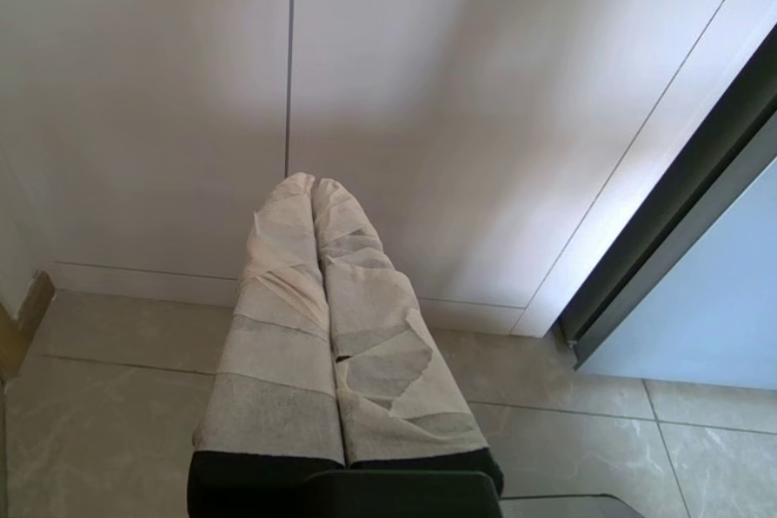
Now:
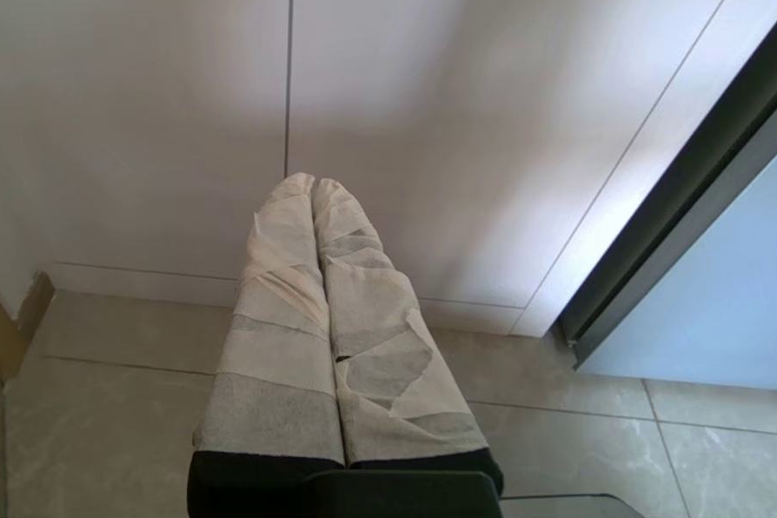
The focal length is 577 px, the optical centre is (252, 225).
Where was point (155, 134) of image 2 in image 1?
[155, 134]
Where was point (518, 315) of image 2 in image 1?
[518, 315]
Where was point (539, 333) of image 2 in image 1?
[539, 333]
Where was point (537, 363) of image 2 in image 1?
[538, 363]
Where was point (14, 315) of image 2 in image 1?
[14, 315]
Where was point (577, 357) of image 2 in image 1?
[578, 357]
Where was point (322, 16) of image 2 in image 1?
[323, 18]
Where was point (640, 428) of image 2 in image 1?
[641, 429]
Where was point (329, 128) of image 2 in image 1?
[330, 128]
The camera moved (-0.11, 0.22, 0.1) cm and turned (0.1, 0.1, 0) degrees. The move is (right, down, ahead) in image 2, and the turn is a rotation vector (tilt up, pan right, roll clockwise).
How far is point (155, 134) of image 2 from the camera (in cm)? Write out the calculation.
Same point in image 1: (155, 134)
Lens distortion: small
Without the rotation = (155, 134) rotated by (-0.1, -0.1, 0) degrees = (154, 135)
Disparity in x = 154 - 155 = -1 px, too small to triangulate
Depth by eye ~ 84.2 cm
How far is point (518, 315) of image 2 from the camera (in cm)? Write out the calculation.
Same point in image 1: (518, 315)
Lens distortion: small
Without the rotation = (518, 315) rotated by (-0.1, -0.1, 0) degrees = (517, 316)
Disparity in x = 517 - 518 = -1 px, too small to triangulate
Depth by eye ~ 108.0 cm
